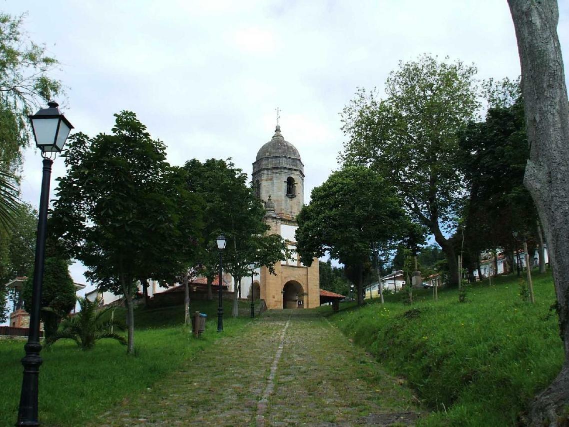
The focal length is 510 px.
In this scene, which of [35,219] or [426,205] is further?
[35,219]

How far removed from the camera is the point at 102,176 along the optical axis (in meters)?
11.0

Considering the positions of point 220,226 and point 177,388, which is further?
point 220,226

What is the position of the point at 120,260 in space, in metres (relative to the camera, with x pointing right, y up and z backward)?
(-3.87, -1.10, -12.00)

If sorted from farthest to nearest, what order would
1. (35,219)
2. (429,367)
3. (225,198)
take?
1. (35,219)
2. (225,198)
3. (429,367)

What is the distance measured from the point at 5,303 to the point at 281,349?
3659 centimetres

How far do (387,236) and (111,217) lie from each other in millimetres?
18493

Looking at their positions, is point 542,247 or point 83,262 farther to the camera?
point 542,247

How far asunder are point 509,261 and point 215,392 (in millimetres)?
35169

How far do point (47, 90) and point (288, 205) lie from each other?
108 feet

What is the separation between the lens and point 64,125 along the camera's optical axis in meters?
6.28

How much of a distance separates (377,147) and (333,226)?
6590 mm

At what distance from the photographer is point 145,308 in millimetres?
36844

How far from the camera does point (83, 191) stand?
11.2 meters

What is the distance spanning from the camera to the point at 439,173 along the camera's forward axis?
29931mm

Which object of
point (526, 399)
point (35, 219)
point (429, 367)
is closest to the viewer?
point (526, 399)

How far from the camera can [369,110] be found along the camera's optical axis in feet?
106

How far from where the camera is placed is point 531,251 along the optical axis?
35.8m

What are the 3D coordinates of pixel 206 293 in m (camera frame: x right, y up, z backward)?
(-5.93, -6.08, -38.85)

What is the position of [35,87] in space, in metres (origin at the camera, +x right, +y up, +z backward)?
(-5.86, 2.97, -11.92)

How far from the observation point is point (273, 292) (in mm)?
42743

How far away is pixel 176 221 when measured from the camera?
11.4 meters

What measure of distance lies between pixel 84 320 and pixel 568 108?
1164cm
